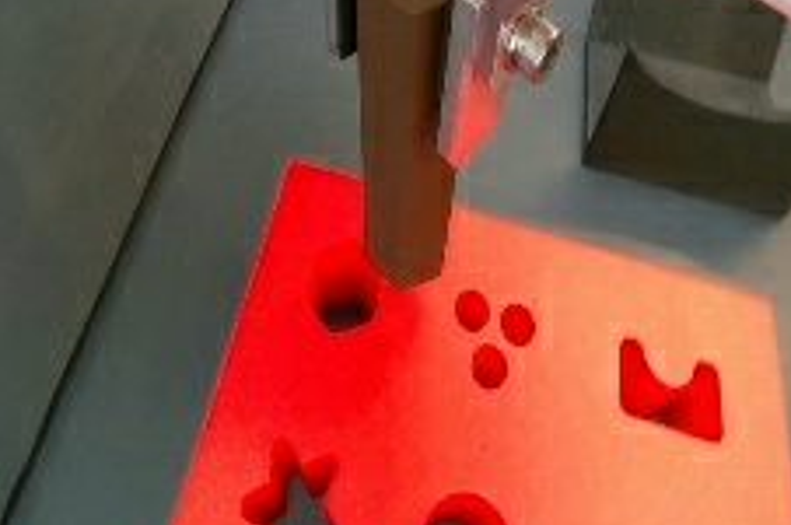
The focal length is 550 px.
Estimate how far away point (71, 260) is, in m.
0.274
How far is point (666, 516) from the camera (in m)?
0.204
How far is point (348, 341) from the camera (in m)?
0.232
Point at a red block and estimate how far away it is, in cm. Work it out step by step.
Location: (610, 432)
Opposite edges: (215, 397), (782, 397)
Size in the image = 782 - 215 = 567 px
Real size ≈ 23.3 cm
Depth = focal length · real size / size in the image = 550 · 23.3 / 567 = 22.6 cm
